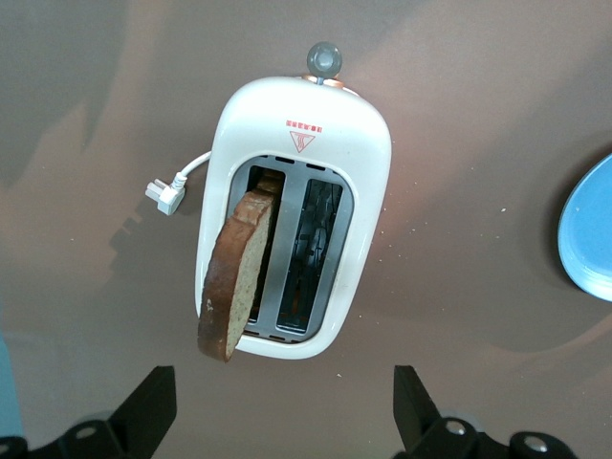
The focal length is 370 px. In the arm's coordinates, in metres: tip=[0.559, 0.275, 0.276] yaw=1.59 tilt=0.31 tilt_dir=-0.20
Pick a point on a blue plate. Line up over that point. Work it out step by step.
Blue plate: pixel (585, 227)
Spot straight below the gripper: (306, 250)
Gap right in the picture ≈ 0.308 m
Gap up in the picture ≈ -0.039 m, ignoring height (the point only appears above the landing spot because of the viewpoint)
Picture right, in the arm's axes = (cos(yaw), sin(yaw)) = (cos(1.59), sin(1.59)) = (-0.019, 1.000)
Picture up, in the arm's axes = (-sin(yaw), cos(yaw)) = (-1.000, -0.019)
Move = gap right × picture right + gap up × picture up = 0.308 × (-0.019, 1.000) + (-0.039) × (-1.000, -0.019) = (0.033, 0.309) m
Target = tip + move = (0.559, 0.275) + (0.033, 0.309) = (0.592, 0.584) m
Length of the move = √(0.033² + 0.309²) = 0.311 m
Lined up before the move (within 0.02 m)? 0.311 ≥ 0.02, so no
